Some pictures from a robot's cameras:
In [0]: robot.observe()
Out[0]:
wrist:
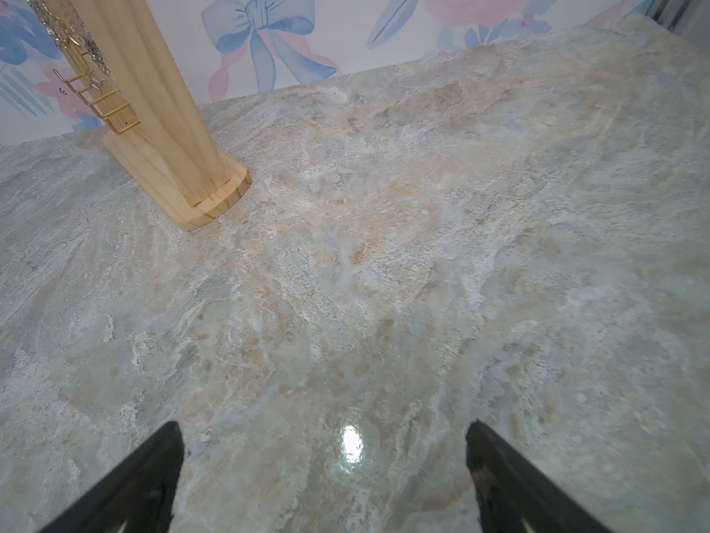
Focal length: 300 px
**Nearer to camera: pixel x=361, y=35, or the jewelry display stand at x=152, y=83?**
The jewelry display stand at x=152, y=83 is nearer the lens.

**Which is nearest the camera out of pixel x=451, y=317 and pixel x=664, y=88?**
That would be pixel x=451, y=317.

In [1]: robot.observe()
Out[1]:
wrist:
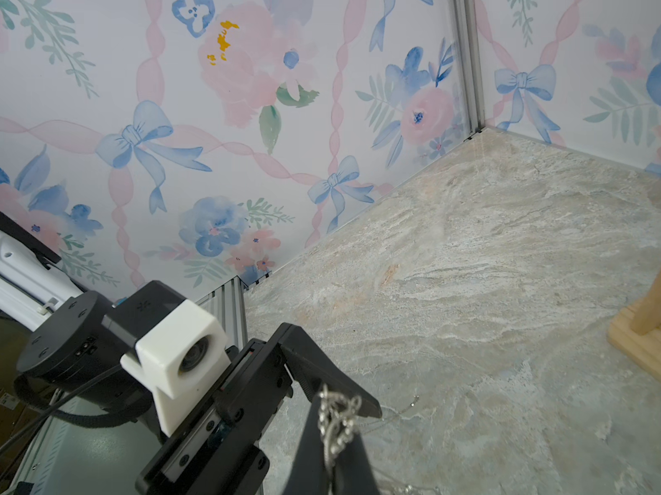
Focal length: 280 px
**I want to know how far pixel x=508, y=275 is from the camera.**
Depth: 42.1 centimetres.

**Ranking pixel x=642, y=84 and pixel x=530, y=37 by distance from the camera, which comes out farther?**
I think pixel x=530, y=37.

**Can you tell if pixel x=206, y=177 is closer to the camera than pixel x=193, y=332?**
No

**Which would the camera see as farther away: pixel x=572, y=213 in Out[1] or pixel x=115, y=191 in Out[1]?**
Farther: pixel x=115, y=191 in Out[1]

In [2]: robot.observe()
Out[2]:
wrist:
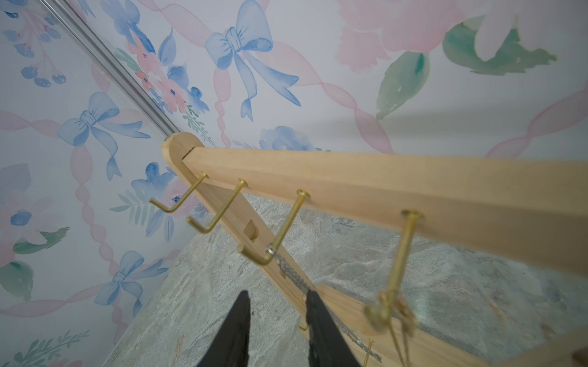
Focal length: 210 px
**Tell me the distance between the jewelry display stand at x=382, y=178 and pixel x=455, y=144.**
Estimated: 30.2 centimetres.

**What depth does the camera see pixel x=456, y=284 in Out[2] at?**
About 31.7 centimetres from the camera.

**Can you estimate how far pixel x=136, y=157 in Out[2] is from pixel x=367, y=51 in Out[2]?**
~63.2 centimetres

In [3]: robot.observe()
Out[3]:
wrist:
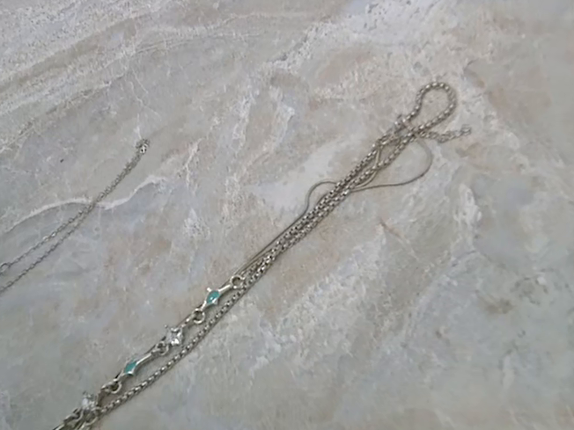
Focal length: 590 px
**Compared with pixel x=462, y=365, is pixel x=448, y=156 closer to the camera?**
No

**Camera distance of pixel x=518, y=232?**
Pixel x=518, y=232 sits about 19.6 centimetres away.

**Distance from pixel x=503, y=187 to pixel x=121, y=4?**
roughly 21.8 centimetres

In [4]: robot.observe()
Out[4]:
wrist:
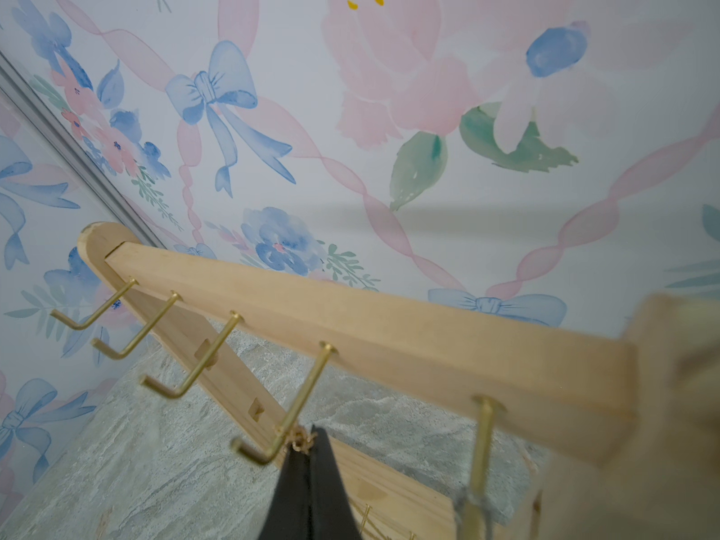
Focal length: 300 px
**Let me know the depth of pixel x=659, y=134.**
That's 23.5 centimetres.

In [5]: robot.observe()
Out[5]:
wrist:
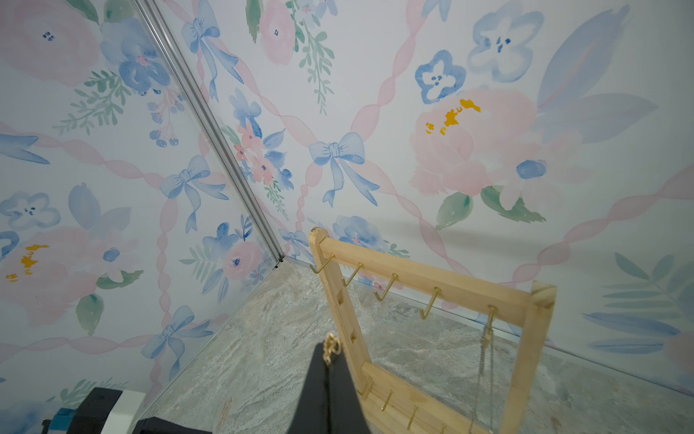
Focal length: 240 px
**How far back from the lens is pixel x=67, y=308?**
Its depth is about 51.6 centimetres.

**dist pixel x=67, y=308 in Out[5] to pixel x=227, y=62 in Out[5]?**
Roughly 60.4 centimetres.

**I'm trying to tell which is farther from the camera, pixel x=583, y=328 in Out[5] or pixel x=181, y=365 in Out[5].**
My answer is pixel x=181, y=365 in Out[5].

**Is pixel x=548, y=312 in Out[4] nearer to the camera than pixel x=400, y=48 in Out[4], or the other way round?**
Pixel x=400, y=48 in Out[4], I think.

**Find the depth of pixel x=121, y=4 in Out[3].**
It's about 31.8 centimetres away.

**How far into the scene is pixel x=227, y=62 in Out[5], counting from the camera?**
About 54.2 centimetres from the camera.

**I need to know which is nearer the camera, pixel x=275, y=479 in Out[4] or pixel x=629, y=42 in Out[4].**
Pixel x=629, y=42 in Out[4] is nearer the lens.

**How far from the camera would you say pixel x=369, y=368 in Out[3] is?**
I'd say 18.3 centimetres.

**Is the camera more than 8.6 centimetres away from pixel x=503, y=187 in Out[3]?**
Yes

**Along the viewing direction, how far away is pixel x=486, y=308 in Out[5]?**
19.0 centimetres or so.

